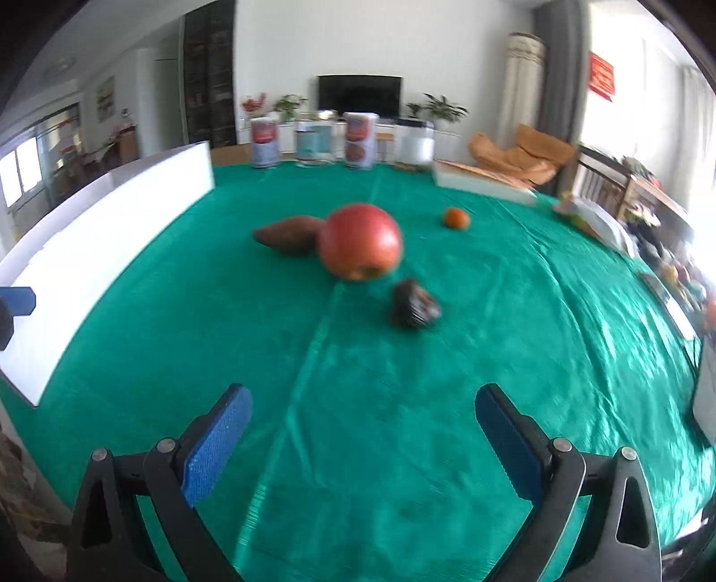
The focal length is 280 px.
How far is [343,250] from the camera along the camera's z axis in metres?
0.20

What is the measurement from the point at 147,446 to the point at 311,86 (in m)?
3.20

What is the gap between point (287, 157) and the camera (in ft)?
1.95

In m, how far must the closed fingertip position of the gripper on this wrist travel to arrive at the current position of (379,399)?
0.03

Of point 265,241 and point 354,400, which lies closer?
point 354,400

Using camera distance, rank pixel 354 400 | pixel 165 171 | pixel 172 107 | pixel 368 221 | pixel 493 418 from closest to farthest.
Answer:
pixel 493 418, pixel 354 400, pixel 368 221, pixel 165 171, pixel 172 107

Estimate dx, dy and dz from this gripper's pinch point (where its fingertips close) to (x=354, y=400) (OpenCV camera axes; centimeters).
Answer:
(-0.5, 1.7, 2.3)

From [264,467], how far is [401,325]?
0.13 meters

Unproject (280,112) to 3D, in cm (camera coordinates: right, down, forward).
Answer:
(-87.7, -211.3, 233.3)

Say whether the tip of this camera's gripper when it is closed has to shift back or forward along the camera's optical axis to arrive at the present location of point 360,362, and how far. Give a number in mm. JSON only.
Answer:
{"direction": "forward", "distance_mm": 44}

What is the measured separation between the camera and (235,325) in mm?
191

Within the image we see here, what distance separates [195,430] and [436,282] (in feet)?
0.70

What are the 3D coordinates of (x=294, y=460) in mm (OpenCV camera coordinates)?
(-35, 78, 124)

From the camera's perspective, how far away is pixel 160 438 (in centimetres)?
11.9

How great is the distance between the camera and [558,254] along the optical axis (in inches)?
11.87

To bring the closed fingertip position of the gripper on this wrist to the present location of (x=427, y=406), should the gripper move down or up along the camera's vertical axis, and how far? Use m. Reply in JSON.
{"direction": "down", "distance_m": 0.021}

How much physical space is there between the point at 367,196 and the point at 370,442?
0.35m

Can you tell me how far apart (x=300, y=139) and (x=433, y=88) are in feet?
8.46

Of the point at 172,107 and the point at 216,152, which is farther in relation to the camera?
the point at 172,107

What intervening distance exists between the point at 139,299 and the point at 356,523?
10.45 inches

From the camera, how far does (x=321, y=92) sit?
220.0cm

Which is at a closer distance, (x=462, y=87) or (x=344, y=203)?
(x=344, y=203)

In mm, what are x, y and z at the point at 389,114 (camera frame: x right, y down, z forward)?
(282, -1983, 2320)

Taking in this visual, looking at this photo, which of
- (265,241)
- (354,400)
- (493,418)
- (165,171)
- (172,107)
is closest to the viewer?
(493,418)

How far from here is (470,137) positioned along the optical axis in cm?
232.9

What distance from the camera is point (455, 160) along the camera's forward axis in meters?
2.42

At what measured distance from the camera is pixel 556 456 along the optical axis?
0.06m
